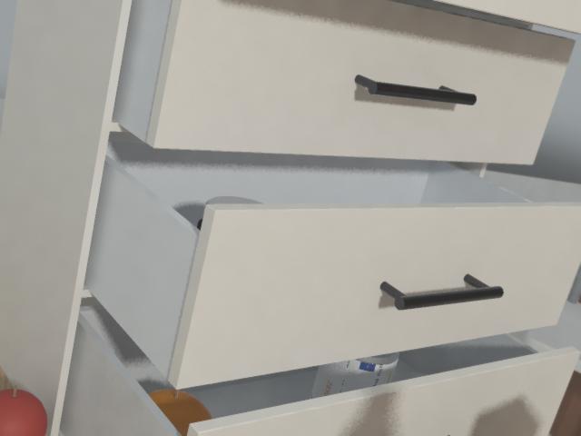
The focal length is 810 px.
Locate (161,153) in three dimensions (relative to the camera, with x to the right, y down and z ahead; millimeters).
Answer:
(-121, -60, 753)

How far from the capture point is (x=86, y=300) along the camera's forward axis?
0.959 meters

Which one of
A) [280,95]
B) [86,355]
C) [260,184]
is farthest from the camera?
[260,184]

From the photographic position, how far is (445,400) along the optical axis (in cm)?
72.3

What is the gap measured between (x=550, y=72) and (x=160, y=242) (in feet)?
1.555

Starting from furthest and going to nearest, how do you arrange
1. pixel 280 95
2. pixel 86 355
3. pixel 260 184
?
pixel 260 184
pixel 86 355
pixel 280 95

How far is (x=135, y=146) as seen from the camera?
73.4cm

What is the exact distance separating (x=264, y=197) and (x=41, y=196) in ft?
0.757

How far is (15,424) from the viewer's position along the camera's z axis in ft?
2.207

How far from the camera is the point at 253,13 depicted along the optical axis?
0.598 meters

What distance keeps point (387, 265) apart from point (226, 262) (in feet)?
0.530

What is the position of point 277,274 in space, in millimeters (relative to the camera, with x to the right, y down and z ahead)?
(-10, 41, 588)

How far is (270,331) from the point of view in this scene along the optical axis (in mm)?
608

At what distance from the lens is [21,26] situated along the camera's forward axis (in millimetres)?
769

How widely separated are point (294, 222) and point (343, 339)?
0.443 feet

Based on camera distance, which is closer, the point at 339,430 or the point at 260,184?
the point at 339,430

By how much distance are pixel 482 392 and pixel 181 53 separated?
424 mm

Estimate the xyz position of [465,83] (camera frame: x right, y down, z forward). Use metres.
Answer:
(0.167, -0.129, 0.768)

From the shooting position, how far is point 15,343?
2.603 feet

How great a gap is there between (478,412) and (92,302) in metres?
0.469

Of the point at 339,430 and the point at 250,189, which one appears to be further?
the point at 250,189

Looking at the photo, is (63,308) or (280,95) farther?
(63,308)

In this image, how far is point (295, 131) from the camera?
668 mm
